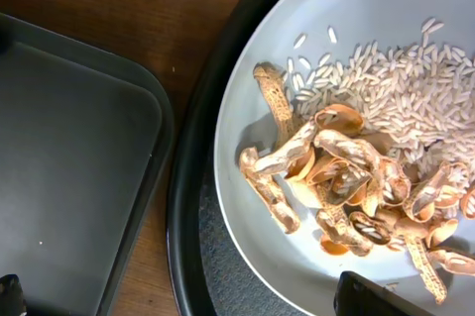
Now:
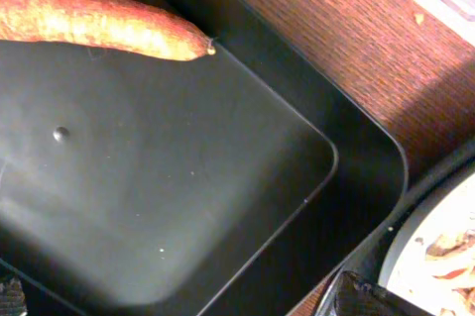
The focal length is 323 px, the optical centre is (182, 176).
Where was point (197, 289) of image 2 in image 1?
[90, 270]
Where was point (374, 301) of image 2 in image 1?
on the gripper
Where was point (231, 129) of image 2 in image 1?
[51, 108]
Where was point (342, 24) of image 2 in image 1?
out of view
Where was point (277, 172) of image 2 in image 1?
[110, 134]
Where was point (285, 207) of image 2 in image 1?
[133, 165]
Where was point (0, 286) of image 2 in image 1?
on the gripper
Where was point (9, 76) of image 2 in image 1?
out of view
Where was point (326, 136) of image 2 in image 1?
[139, 82]
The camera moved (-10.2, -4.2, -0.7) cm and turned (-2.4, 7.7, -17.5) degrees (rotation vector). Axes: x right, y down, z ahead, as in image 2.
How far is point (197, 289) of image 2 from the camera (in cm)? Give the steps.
In image 1: (90, 270)
Lens distortion: small
Corrected for the turn = (90, 270) rotated by (2.4, -7.7, 17.5) degrees = (19, 220)
Disparity in x = 19 − 197 = -178 px
Pixels from centre = 19 − 182 = -163 px
Depth = (focal length × move right − pixels from centre × move ahead) ÷ disparity = (323 × (-10.2) − (-163) × (-0.7)) ÷ (-178) = (-3294.6 − 114.1) ÷ (-178) = -3408.7 ÷ (-178) = 19.1 cm
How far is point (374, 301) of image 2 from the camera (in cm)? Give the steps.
In image 1: it moves with the camera, so can't triangulate
Depth ≈ 7.7 cm
